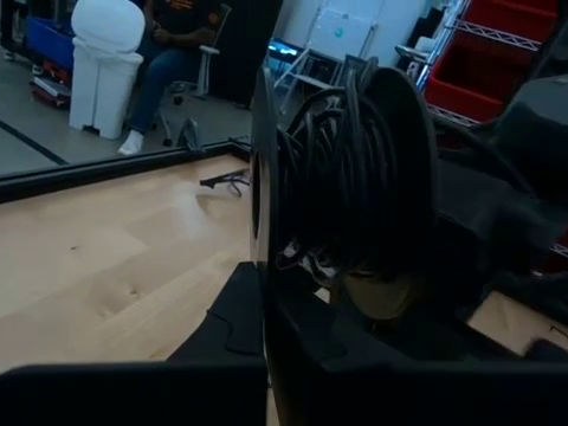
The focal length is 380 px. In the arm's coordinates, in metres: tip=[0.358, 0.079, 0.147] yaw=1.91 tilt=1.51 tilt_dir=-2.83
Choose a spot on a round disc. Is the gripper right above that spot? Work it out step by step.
Round disc: pixel (417, 166)
Going straight down, the gripper lands: below the image
Offset right in the image ≈ 0.026 m
Offset up in the image ≈ 0.006 m
Image right, in the arm's axes = (cos(yaw), sin(yaw)) = (cos(1.91), sin(1.91)) = (-0.333, 0.943)
Image up, in the arm's axes = (-sin(yaw), cos(yaw)) = (-0.943, -0.333)
Move = offset right × image right + offset up × image up = 0.026 × (-0.333, 0.943) + 0.006 × (-0.943, -0.333) = (-0.014, 0.023) m
Goal = tip + move = (0.358, 0.079) + (-0.014, 0.023) = (0.344, 0.102) m
Length of the move = √((-0.014)² + 0.023²) = 0.027 m
Lined up (within 0.02 m)? 0.027 ≥ 0.02, so no
